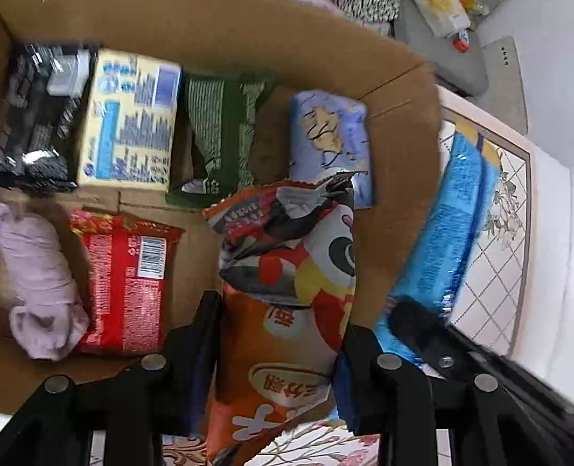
<question>In terms of distance to the camera, which is greater: the point at <292, 276> or the rolled pink cloth at <40, 276>?</question>
<answer>the rolled pink cloth</answer>
<question>what is distance of the surface at <207, 25> to the camera
No need to be exact.</question>
<answer>18 cm</answer>
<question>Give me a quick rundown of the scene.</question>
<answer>The black gripper is holding a shiny orange, white and dark wrapped packet over an open cardboard box. Inside the box are several small packages in different colors, including a red one, plus a pale purple bundle. A blue item sits outside the box on the right, on a surface with a floral pattern.</answer>
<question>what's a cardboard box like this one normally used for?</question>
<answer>It's normally used for storing, packing or shipping things.</answer>
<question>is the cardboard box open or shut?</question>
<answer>It's open at the top, so you can see the items inside.</answer>
